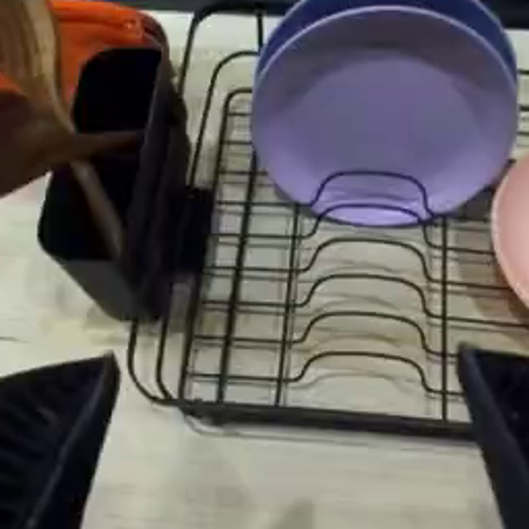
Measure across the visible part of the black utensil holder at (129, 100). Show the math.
Actual size: about 16.3 cm
Opposite edges: (103, 309), (166, 56)
Size in the image = sqrt((166 - 103)^2 + (309 - 56)^2) = 261 px
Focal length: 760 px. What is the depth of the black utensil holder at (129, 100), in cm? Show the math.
Distance from the camera = focal length * actual size / size in the image = 760 * 16.3 / 261 = 47.5 cm
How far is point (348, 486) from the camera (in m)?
0.485
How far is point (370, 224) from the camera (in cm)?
55.5
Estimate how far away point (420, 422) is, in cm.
47.3
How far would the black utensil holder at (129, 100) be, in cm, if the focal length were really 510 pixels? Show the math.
Distance from the camera = focal length * actual size / size in the image = 510 * 16.3 / 261 = 31.9 cm
